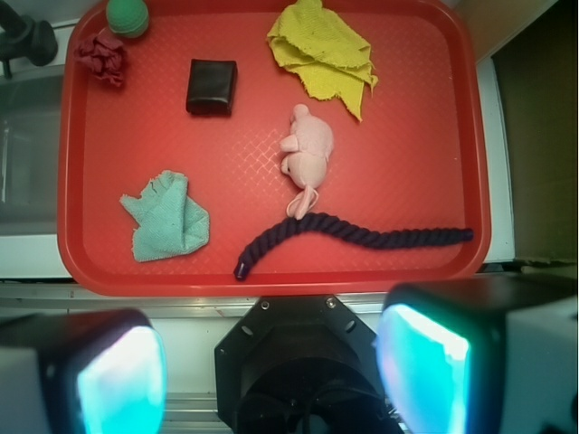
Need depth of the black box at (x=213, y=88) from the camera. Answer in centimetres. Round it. 26 cm
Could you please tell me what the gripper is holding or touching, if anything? Nothing
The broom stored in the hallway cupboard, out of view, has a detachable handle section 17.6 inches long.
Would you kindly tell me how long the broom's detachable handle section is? 17.6 inches
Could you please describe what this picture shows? A red tray seen from above holds several small items, including a pink soft toy, a dark twisted rope, yellow and teal cloths, a black block, a green ball-like object and a crumpled dark red piece, with parts of a gripper at the bottom.
